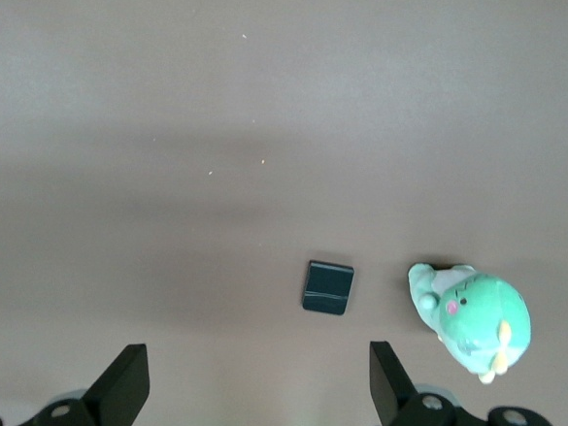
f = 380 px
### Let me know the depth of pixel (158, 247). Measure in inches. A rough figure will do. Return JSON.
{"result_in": 24}

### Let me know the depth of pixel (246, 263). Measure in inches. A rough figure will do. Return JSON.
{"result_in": 24}

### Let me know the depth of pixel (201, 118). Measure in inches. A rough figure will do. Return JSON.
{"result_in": 22}

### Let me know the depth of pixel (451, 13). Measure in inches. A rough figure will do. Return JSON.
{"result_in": 20}

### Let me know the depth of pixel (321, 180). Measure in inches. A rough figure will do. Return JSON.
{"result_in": 23}

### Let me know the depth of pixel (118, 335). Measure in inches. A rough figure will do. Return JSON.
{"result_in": 26}

